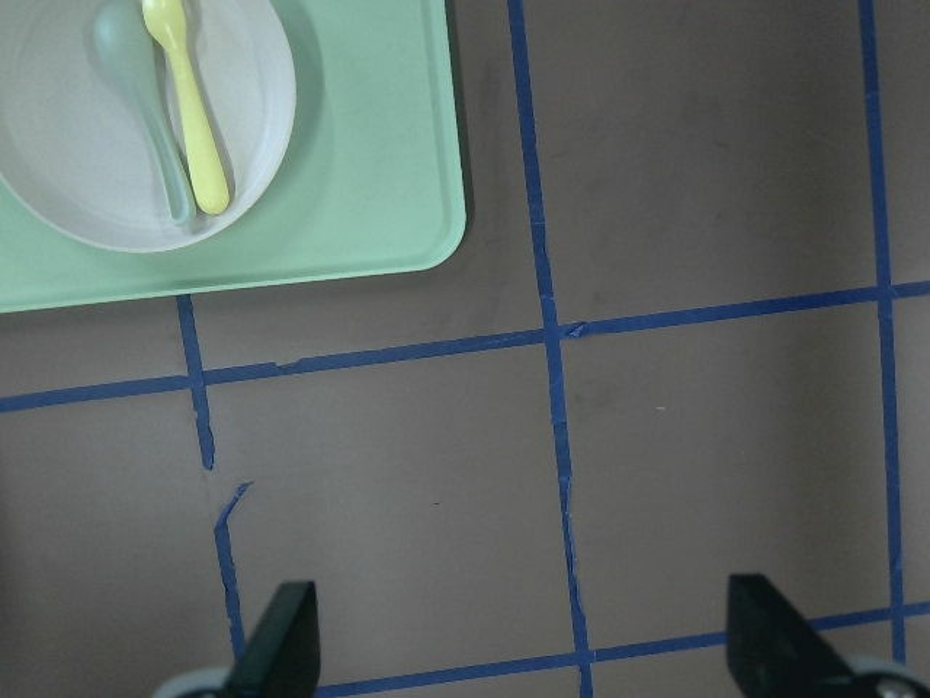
In the gripper's frame, the plate at (79, 163) sits relative to its pointing line, up or down, at 15.0 centimetres up.
The horizontal offset in the image from the tool tip to the plate at (79, 163) is 26.7 centimetres to the left.
The side offset from the fingertips to the rectangular mint-green tray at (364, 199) works out to 8.4 centimetres to the left.
The lateral move that lines the hand up with the grey-green spoon is 23.1 centimetres to the left.
In the tool frame, the up-or-down offset from the tool line to the grey-green spoon is 22.2 centimetres up.
